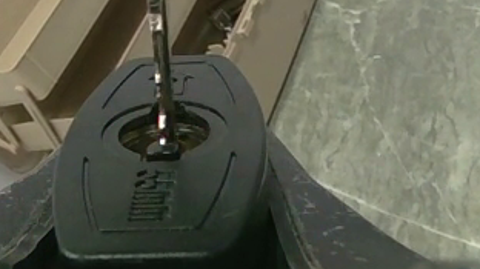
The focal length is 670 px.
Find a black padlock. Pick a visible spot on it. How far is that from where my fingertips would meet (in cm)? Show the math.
Where the fingertips would meet: pixel (183, 137), depth ≈ 14.9 cm
Black padlock: pixel (160, 220), depth ≈ 8.8 cm
Ahead = object depth - fingertip depth = 8.8 - 14.9 = -6.1 cm
Right of the fingertips ≈ -0.1 cm
Down from the fingertips ≈ 0.4 cm
Distance = √(ahead² + right² + down²) = √((-6.1)² + (-0.1)² + 0.4²) = 6.1 cm
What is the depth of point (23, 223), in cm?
8.8
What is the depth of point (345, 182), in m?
0.61
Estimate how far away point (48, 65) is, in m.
0.62
